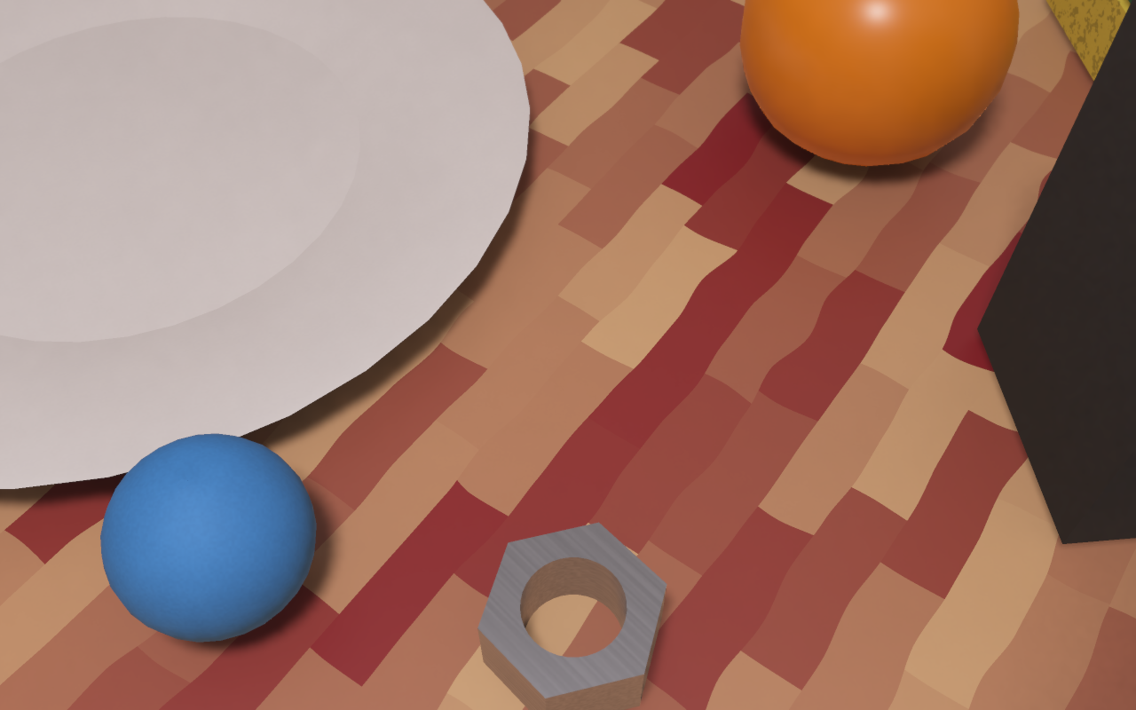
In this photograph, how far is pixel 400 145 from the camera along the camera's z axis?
11.76 inches

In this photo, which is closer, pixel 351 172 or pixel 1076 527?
pixel 1076 527

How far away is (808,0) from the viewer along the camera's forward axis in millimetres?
263

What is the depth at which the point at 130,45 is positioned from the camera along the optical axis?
13.06 inches

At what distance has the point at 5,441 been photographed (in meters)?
0.236

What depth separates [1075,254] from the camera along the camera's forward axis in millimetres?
220

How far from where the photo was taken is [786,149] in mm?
309

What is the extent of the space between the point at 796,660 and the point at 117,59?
257mm

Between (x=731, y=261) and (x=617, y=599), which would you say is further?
(x=731, y=261)

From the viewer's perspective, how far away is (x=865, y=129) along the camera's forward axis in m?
0.271

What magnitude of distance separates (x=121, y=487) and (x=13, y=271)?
103mm

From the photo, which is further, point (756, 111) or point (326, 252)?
point (756, 111)

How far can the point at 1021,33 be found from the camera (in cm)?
34.0

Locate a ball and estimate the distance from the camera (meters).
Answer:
(208, 537), 0.196 meters

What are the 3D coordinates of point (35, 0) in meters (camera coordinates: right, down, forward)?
(-0.163, -0.108, 0.337)

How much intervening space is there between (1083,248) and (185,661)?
19.5 centimetres

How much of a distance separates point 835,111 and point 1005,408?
0.268ft

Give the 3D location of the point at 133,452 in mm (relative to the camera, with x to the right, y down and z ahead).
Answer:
(-91, 20, 232)
